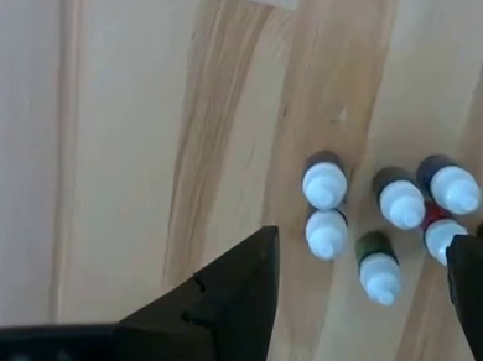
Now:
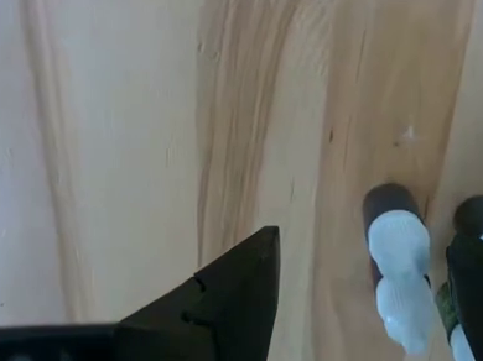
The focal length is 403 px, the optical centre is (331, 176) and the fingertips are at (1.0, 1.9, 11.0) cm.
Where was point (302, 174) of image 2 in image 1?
[261, 139]
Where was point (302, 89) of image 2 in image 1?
[267, 74]
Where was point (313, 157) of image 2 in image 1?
[271, 126]
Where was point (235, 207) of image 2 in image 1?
[207, 161]
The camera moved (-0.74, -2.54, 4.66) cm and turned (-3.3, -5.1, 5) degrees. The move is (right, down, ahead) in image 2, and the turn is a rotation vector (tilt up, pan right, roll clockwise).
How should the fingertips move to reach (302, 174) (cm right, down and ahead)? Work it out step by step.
Match in image 1: (261, 139)
Lens distortion: small
With the camera's turn undone = (261, 139) rotated by (3.3, 5.1, -5) degrees = (293, 121)
Disparity in y = 121 - 174 = -53 px
Pixels from centre = 121 - 176 = -55 px
Depth = (focal length * move down - pixels from centre * move ahead) / disparity = (403 * (-2.54) - (-55) * 4.66) / (-53) = (-1023.62 - (-256.3)) / (-53) = -767.32 / (-53) = 14.5 cm
Right of the camera = (x - centre x) * depth / focal length = (302 - 331) * 14.5 / 403 = -1.0 cm
Down from the camera = (y - centre y) * depth / focal length = (174 - 176) * 14.5 / 403 = -0.1 cm
From the fingertips = (right, down, depth) - fingertips = (-1.0, -0.1, 14.5) - (1.0, 1.9, 11.0) = (-2.0, -2.0, 3.5) cm
If I closed now, would that point be between the fingertips? no
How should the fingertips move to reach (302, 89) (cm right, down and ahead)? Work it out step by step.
Match in image 1: (267, 74)
Lens distortion: small
With the camera's turn undone = (267, 74) rotated by (3.3, 5.1, -5) degrees = (293, 55)
Disparity in y = 55 - 89 = -34 px
Pixels from centre = 55 - 176 = -121 px
Depth = (focal length * move down - pixels from centre * move ahead) / disparity = (403 * (-2.54) - (-121) * 4.66) / (-34) = (-1023.62 - (-563.86)) / (-34) = -459.76 / (-34) = 13.5 cm
Right of the camera = (x - centre x) * depth / focal length = (302 - 331) * 13.5 / 403 = -1.0 cm
Down from the camera = (y - centre y) * depth / focal length = (89 - 176) * 13.5 / 403 = -2.9 cm
From the fingertips = (right, down, depth) - fingertips = (-1.0, -2.9, 13.5) - (1.0, 1.9, 11.0) = (-2.0, -4.8, 2.5) cm
If I closed now, would that point be between the fingertips? no
